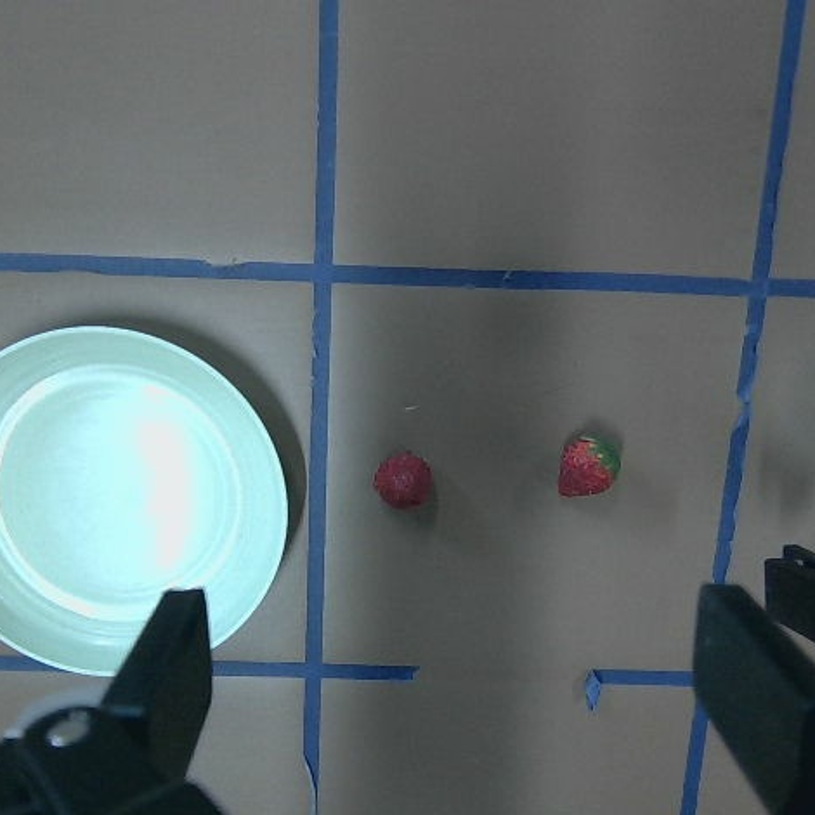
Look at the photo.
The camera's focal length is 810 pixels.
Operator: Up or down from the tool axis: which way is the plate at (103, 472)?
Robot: Down.
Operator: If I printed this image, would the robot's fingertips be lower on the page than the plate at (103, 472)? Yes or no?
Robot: Yes.
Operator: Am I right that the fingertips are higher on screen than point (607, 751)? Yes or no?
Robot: Yes.
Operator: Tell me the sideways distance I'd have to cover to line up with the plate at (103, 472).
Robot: Left 7.0 inches.
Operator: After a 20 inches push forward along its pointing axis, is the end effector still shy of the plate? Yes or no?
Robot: No.
